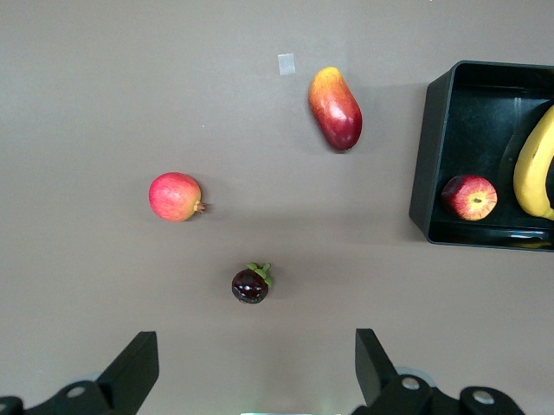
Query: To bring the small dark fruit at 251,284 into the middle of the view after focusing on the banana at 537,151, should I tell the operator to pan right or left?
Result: left
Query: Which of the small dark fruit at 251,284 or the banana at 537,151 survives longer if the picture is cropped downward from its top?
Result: the small dark fruit
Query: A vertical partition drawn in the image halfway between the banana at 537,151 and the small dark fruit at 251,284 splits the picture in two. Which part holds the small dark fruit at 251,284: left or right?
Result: left
